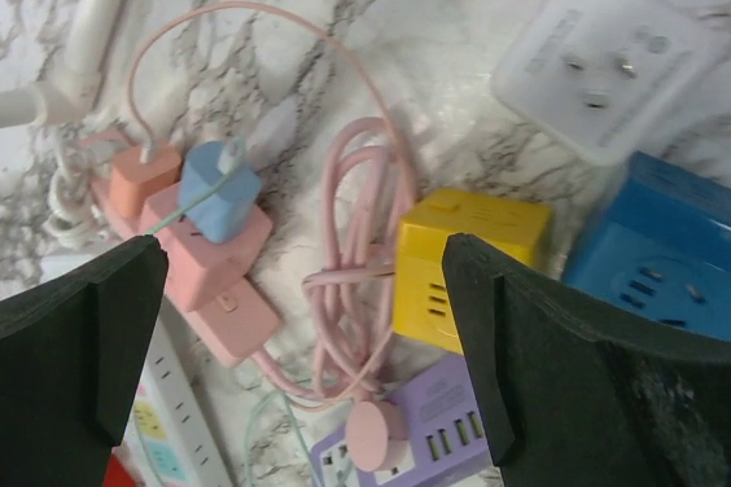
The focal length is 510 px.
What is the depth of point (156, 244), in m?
0.143
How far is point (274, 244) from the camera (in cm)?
35.1
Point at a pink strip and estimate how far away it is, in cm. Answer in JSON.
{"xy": [211, 268], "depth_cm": 29.5}
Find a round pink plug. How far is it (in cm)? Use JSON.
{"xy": [380, 430], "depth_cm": 27.8}
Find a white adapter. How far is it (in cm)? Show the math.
Pixel: (607, 60)
Edge pixels: (542, 9), (673, 106)
Apparent size = sqrt((673 - 542)**2 + (106 - 9)**2) = 163 px
Real size ~ 5.4 cm
Distance from the camera = focal length * real size / apparent size = 510 * 5.4 / 163 = 16.9 cm
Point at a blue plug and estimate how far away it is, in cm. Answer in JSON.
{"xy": [223, 193], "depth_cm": 27.8}
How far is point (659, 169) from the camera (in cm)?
20.4
